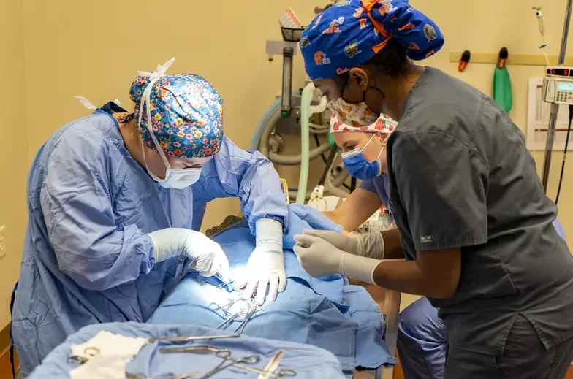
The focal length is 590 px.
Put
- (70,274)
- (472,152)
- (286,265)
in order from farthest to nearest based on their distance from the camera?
(286,265), (70,274), (472,152)

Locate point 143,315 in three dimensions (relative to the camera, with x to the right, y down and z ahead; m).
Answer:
(-0.40, 0.36, 1.66)

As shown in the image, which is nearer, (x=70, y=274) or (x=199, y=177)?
(x=70, y=274)

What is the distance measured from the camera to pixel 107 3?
3004 millimetres

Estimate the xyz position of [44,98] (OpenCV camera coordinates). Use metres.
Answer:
(-1.30, -0.49, 3.14)

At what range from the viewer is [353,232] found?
227 centimetres

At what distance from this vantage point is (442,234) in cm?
117

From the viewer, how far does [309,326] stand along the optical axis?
1.52 meters

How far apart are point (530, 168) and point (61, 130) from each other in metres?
1.21

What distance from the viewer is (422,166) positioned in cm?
115

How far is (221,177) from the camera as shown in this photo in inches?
79.4

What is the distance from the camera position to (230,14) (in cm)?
300

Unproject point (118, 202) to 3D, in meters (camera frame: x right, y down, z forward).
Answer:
(-0.47, 0.04, 1.64)

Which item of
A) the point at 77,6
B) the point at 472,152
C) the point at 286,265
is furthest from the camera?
the point at 77,6

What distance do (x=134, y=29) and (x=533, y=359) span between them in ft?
8.21

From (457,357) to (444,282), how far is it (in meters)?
0.24

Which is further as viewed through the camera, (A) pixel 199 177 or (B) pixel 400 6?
(A) pixel 199 177

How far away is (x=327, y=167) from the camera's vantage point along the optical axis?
2.88 meters

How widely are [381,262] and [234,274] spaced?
603mm

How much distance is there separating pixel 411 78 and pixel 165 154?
0.72 meters

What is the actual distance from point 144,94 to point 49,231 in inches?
17.4

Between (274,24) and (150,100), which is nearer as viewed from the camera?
(150,100)

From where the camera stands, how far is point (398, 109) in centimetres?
133
